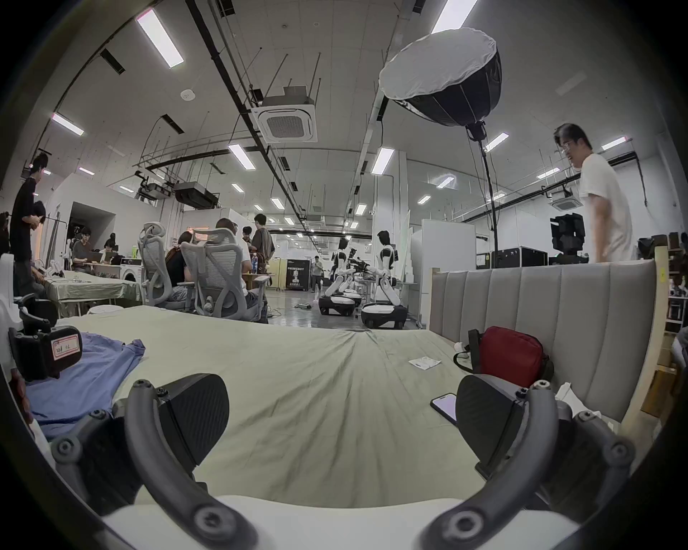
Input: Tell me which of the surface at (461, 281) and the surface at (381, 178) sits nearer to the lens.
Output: The surface at (461, 281) is closer.
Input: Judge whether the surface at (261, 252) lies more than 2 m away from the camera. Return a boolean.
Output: true
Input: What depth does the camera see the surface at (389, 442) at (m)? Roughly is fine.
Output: 0.3 m.
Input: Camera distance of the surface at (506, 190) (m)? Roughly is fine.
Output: 5.5 m from the camera.
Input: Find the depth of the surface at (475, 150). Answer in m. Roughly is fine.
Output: It's about 4.5 m away.
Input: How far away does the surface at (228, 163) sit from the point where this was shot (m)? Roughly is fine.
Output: I'd say 5.6 m.
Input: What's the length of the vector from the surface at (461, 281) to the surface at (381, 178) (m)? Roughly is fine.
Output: roughly 6.0 m
